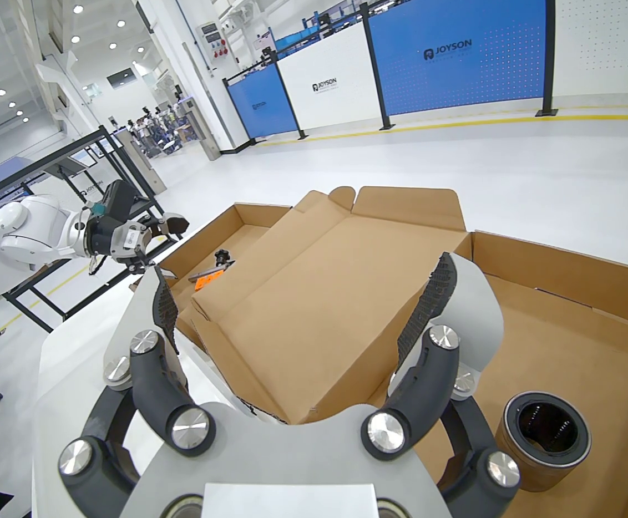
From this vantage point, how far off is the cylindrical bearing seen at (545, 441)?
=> Approx. 0.19 m.
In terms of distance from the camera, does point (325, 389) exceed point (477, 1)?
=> No.
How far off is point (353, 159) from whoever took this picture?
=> Approx. 2.49 m.
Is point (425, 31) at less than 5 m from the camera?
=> Yes.
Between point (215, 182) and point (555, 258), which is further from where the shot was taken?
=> Point (215, 182).
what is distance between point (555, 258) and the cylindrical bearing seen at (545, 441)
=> Approx. 0.19 m.
